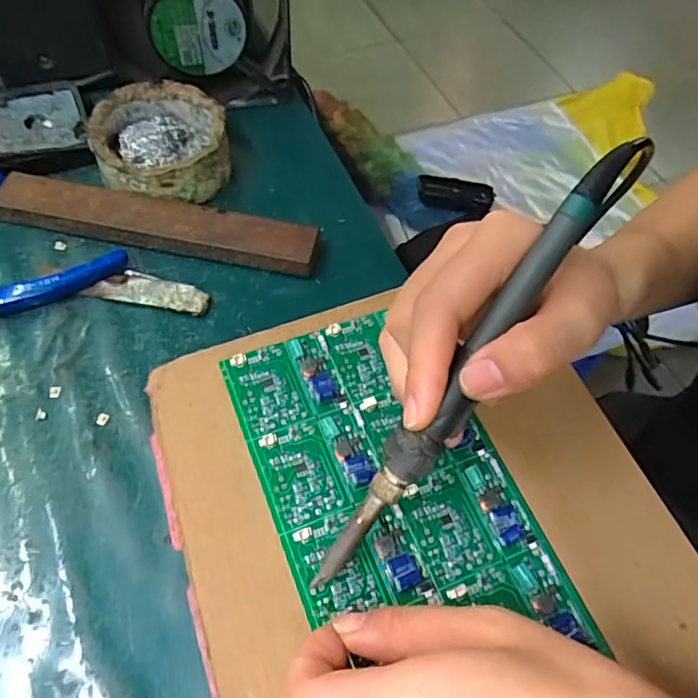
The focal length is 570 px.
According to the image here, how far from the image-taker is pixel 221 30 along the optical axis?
0.388m

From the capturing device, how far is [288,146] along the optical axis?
16.96 inches

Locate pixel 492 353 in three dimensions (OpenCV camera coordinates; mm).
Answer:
(50, 2, 200)

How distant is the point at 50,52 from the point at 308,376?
13.06 inches

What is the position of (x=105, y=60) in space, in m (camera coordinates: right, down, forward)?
(-0.180, -0.213, 0.424)

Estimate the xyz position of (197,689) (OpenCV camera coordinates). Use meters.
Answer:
(-0.063, 0.140, 0.237)

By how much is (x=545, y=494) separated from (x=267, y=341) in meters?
0.160

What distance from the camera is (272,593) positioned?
0.802 feet

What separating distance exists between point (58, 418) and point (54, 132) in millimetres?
215

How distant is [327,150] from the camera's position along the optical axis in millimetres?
435

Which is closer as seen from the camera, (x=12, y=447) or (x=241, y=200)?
(x=12, y=447)

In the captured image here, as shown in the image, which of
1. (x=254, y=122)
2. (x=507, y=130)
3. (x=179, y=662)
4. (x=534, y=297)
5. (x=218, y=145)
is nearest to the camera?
(x=534, y=297)

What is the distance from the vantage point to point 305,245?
346 millimetres

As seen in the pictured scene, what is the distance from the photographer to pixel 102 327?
0.329m

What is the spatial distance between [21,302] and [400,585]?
25.6 centimetres

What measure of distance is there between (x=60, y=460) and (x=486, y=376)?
0.697ft

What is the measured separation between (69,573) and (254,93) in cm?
35.1

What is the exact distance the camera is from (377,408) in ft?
0.912

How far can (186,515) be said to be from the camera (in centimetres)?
25.8

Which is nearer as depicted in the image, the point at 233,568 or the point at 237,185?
the point at 233,568

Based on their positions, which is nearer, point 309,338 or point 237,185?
point 309,338

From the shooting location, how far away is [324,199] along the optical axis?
15.70 inches

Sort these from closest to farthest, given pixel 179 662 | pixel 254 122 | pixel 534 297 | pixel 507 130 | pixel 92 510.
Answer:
pixel 534 297
pixel 179 662
pixel 92 510
pixel 254 122
pixel 507 130
